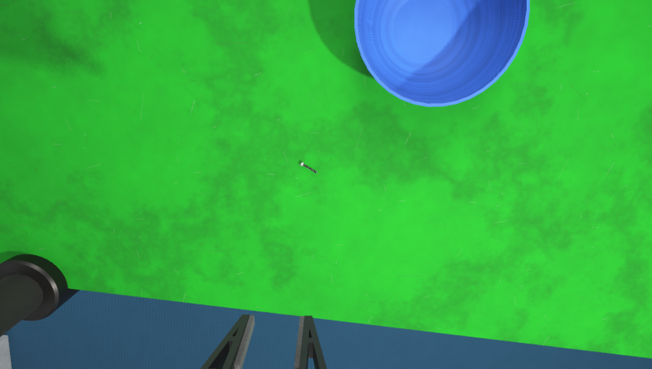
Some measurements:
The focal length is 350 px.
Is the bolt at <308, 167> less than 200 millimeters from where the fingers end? nope
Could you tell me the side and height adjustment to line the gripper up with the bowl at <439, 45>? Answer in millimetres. You'd go 149 millimeters right and 144 millimeters up.
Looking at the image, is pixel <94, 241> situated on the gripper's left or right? Looks like left.
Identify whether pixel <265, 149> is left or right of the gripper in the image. Left, I think.
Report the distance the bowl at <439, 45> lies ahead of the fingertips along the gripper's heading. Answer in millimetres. 278 millimeters in the pointing direction.
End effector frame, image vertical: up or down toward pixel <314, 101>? Up, in the image.
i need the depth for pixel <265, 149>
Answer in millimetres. I'd estimate 425 millimeters.
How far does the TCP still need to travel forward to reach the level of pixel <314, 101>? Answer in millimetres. 277 millimeters more.
